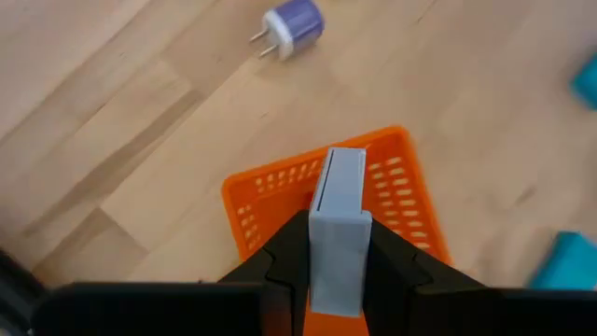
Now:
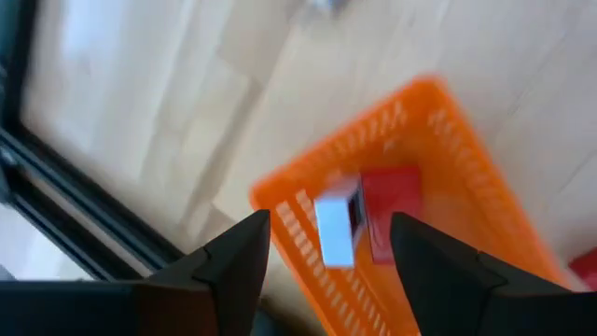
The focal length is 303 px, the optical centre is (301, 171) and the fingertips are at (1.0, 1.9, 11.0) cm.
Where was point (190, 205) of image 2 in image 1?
[64, 201]
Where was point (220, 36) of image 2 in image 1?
[173, 40]
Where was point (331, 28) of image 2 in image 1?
[280, 72]
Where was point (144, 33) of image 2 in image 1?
out of view
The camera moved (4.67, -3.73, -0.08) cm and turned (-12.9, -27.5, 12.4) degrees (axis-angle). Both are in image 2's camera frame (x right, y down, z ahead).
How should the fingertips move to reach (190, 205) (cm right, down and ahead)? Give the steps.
In image 1: (64, 201)
Lens distortion: small
Corrected for the turn = (64, 201) rotated by (12.9, 27.5, -12.4) degrees = (248, 159)
Shift in x = 248 - 190 = 58 px
Pixels from centre = 248 - 301 = -53 px
Depth = (focal length × move right - pixels from centre × move ahead) / shift = (303 × 4.67 - (-53) × (-0.08)) / 58 = (1415.01 - 4.24) / 58 = 1410.77 / 58 = 24.3 cm
Right of the camera = (x - centre x) × depth / focal length = (190 - 301) × 24.3 / 303 = -8.9 cm
Down from the camera = (y - centre y) × depth / focal length = (205 - 171) × 24.3 / 303 = 2.7 cm
From the fingertips = (right, down, depth) - fingertips = (-8.9, 2.7, 24.3) - (1.0, 1.9, 11.0) = (-9.9, 0.8, 13.3) cm
Is that point where the fingertips would close? no
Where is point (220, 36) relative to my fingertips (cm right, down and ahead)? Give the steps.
In image 1: (173, 40)
Lens distortion: small
Corrected for the turn = (173, 40) rotated by (12.9, 27.5, -12.4) degrees = (287, -15)
Shift in x = 287 - 220 = 67 px
Pixels from centre = 287 - 301 = -14 px
Depth = (focal length × move right - pixels from centre × move ahead) / shift = (303 × 4.67 - (-14) × (-0.08)) / 67 = (1415.01 - 1.12) / 67 = 1413.89 / 67 = 21.1 cm
Right of the camera = (x - centre x) × depth / focal length = (220 - 301) × 21.1 / 303 = -5.6 cm
Down from the camera = (y - centre y) × depth / focal length = (36 - 171) × 21.1 / 303 = -9.4 cm
From the fingertips = (right, down, depth) - fingertips = (-5.6, -9.4, 21.1) - (1.0, 1.9, 11.0) = (-6.6, -11.3, 10.1) cm
Is that point where the fingertips would close? no
